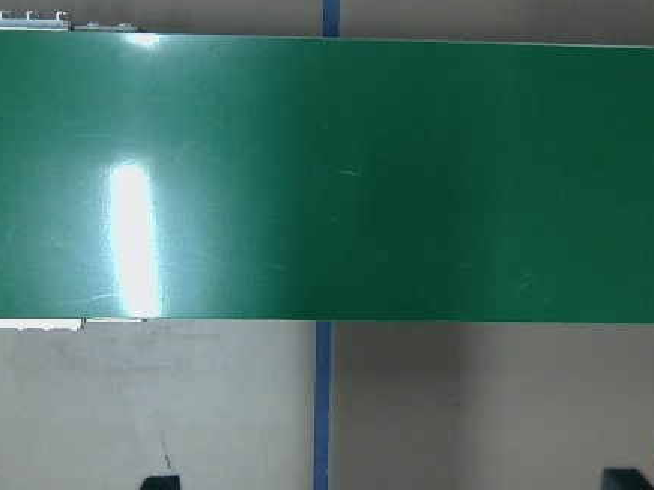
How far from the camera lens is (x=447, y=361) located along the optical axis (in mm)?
463

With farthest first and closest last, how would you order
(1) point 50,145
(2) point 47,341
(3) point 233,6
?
(2) point 47,341, (3) point 233,6, (1) point 50,145

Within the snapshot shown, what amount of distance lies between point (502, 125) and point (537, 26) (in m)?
0.095

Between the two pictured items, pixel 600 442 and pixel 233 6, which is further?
pixel 600 442

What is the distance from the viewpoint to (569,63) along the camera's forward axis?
364 mm

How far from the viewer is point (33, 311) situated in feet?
1.244

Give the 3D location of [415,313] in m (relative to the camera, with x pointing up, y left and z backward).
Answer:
(-0.038, -0.049, -0.386)

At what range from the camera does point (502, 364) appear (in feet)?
1.524

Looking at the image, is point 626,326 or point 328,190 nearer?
point 328,190

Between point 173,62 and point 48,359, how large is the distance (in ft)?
0.725

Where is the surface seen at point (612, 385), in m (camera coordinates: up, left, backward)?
(-0.095, -0.193, -0.469)

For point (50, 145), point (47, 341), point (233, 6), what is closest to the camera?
point (50, 145)

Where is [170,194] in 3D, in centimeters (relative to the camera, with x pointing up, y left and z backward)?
(2.7, 8.3, -37.1)

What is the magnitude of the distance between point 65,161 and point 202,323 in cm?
14.2

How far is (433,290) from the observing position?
0.385 meters

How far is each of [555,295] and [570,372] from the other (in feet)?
0.341

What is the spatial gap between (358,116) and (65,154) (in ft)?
0.509

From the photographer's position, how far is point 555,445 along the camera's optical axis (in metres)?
0.477

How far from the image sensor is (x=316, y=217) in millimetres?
376

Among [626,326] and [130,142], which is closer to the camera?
[130,142]

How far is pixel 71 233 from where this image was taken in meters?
0.373

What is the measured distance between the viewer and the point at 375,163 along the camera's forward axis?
37.1 cm

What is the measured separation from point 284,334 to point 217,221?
0.373 feet
